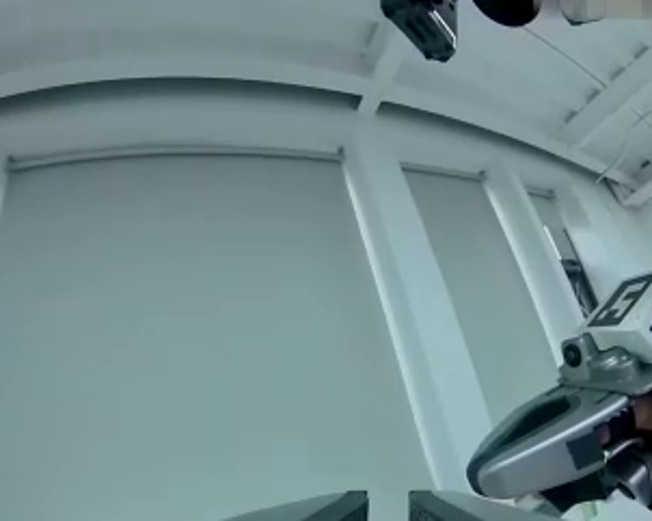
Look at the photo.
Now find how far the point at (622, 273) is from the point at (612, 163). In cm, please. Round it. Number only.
115

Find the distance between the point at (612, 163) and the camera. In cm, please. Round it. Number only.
228

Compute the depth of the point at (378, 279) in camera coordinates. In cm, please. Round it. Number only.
133

